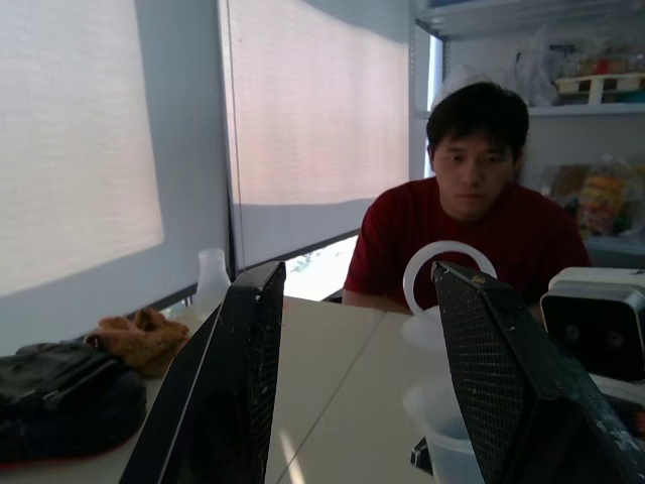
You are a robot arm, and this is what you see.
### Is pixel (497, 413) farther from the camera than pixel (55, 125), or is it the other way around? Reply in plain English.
Probably pixel (55, 125).

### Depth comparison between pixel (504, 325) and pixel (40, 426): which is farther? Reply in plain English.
Probably pixel (40, 426).

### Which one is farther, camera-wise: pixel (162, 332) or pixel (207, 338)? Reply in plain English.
Pixel (162, 332) is the farther one.

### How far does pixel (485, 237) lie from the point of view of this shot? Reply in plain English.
Looks like 90.6 cm.

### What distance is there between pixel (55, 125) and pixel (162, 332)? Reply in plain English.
It's about 45.7 cm.

